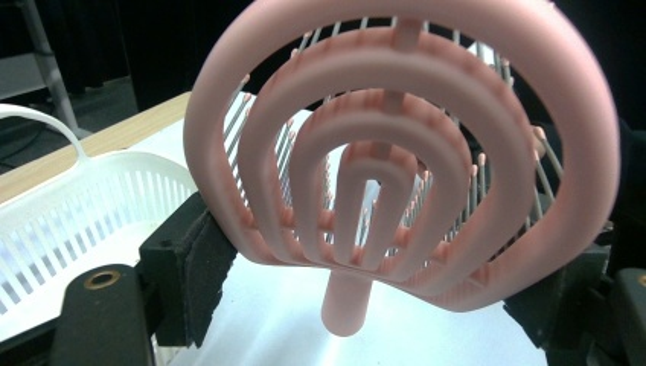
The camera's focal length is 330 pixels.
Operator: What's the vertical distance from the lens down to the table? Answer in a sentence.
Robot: The camera is at 25 centimeters.
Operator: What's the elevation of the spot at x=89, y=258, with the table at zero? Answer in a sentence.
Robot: Its height is 4 centimeters.
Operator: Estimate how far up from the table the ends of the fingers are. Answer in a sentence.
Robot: I'd estimate 18 centimeters.
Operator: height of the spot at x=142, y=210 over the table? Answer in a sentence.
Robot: It's 5 centimeters up.
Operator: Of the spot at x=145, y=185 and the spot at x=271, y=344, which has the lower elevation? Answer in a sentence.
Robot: It's the spot at x=271, y=344.
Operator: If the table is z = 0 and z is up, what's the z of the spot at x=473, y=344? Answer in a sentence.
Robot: Its height is 0 centimeters.
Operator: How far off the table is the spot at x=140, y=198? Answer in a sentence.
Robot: It's 7 centimeters up.
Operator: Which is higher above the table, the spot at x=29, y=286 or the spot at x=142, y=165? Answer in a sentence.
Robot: It's the spot at x=142, y=165.
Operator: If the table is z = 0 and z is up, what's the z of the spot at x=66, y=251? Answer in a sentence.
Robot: It's 5 centimeters up.
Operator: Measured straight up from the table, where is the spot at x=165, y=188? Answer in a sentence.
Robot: It's 8 centimeters up.
